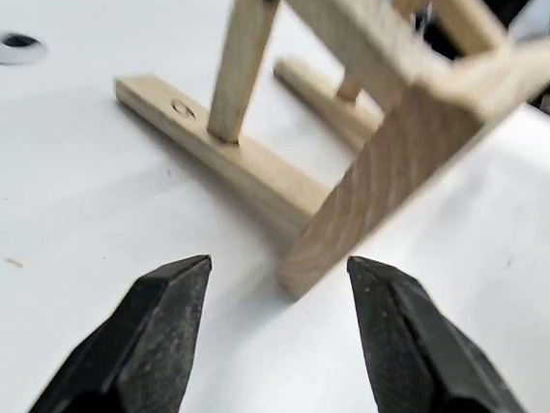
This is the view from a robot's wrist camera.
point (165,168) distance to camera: 0.232 m
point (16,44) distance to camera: 0.284 m
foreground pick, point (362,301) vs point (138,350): point (138,350)
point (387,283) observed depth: 0.071 m
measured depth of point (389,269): 0.081 m
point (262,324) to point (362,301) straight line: 0.096 m
